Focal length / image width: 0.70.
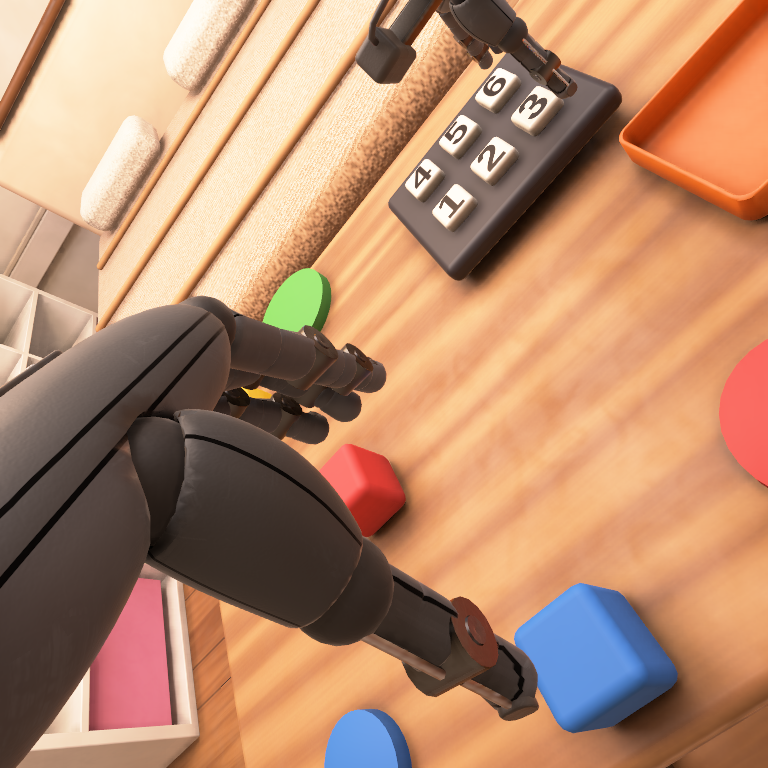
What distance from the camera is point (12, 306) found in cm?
279.8

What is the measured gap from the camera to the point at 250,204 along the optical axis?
4.415 ft

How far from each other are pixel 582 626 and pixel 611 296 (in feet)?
0.741

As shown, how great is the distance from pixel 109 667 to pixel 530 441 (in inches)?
73.41

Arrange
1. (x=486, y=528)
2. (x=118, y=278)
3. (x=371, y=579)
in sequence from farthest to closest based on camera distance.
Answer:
1. (x=118, y=278)
2. (x=486, y=528)
3. (x=371, y=579)

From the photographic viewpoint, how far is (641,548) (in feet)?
1.057

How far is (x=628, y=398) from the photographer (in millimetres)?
358

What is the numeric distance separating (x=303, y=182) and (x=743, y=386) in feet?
3.521

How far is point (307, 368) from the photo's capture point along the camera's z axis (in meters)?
0.147

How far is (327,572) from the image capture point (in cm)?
8.5

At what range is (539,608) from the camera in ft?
1.154

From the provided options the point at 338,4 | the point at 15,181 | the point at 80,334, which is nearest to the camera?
the point at 338,4

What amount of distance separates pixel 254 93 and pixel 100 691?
1.844m

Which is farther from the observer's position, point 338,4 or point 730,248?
point 338,4

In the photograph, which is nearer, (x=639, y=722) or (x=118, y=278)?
(x=639, y=722)

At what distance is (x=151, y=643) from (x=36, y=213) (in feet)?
8.432

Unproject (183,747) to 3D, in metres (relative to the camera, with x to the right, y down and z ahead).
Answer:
(-0.629, 1.141, 1.728)

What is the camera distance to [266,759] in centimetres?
47.0

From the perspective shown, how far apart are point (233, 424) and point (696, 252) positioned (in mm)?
369

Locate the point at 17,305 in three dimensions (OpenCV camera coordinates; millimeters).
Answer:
(-1867, -400, 2804)

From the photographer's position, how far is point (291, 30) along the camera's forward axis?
1538 millimetres

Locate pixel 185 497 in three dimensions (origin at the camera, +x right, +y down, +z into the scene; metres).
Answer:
(-0.027, 0.015, 0.075)

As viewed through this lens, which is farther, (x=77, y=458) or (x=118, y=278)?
(x=118, y=278)
